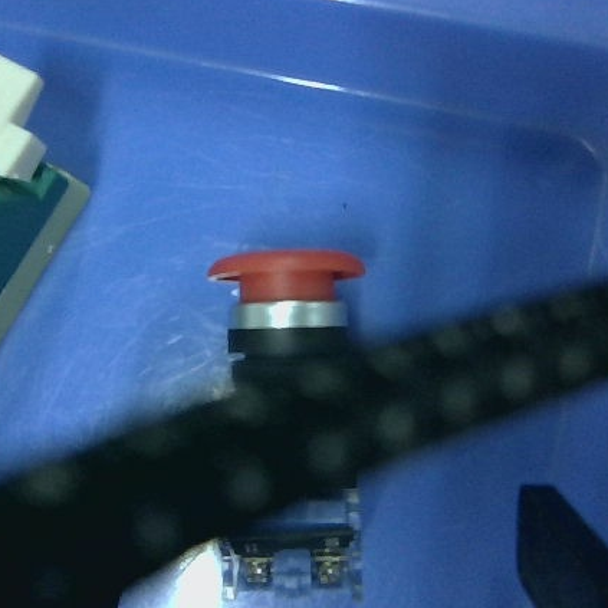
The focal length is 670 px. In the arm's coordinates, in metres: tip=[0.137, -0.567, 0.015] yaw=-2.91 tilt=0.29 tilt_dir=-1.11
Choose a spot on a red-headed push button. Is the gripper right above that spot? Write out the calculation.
Red-headed push button: at (291, 273)
Spot straight below the gripper: (315, 504)
Gap right in the image ≈ -0.005 m
Gap up in the image ≈ 0.055 m
Image right, in the arm's axes = (cos(yaw), sin(yaw)) = (cos(-2.91), sin(-2.91)) = (-0.973, -0.230)
Image up, in the arm's axes = (-sin(yaw), cos(yaw)) = (0.230, -0.973)
Move = gap right × image right + gap up × image up = -0.005 × (-0.973, -0.230) + 0.055 × (0.230, -0.973) = (0.018, -0.052) m
Target = tip + move = (0.137, -0.567) + (0.018, -0.052) = (0.155, -0.619) m
Distance to move = √(0.018² + (-0.052)²) = 0.055 m
Lined up (within 0.02 m)? 0.055 ≥ 0.02, so no
